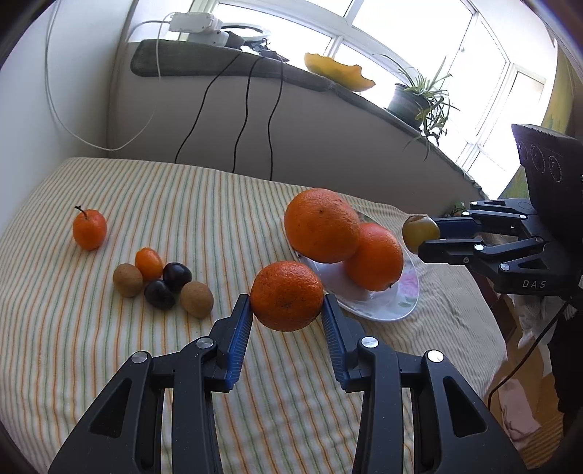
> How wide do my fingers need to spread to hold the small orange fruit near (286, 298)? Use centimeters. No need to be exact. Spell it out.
four centimetres
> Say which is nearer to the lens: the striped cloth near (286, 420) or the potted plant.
the striped cloth
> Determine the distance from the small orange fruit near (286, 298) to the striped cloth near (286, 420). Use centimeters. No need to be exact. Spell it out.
ten centimetres
